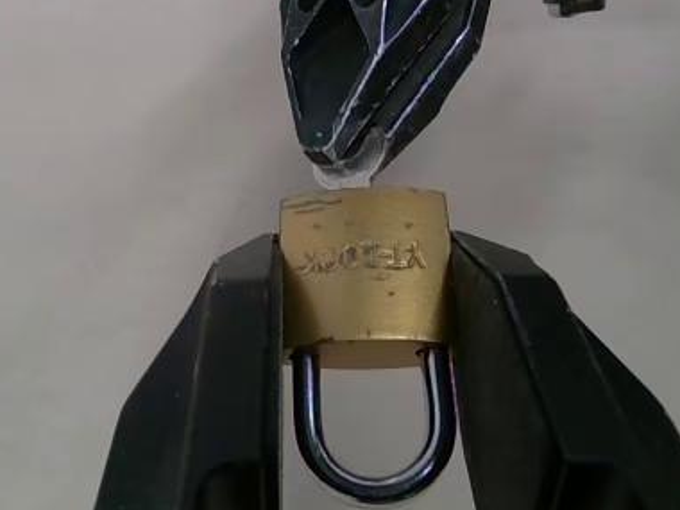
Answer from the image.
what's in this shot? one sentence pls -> A brass padlock is held upside down between two black gripper jaws, while another black gripper holds a small key-like piece at its keyhole end.
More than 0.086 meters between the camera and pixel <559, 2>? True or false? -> True
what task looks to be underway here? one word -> Unlocking
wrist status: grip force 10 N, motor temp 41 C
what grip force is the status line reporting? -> 10 N
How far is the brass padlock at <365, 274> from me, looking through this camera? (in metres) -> 0.087 meters
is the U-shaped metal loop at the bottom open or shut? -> Shut
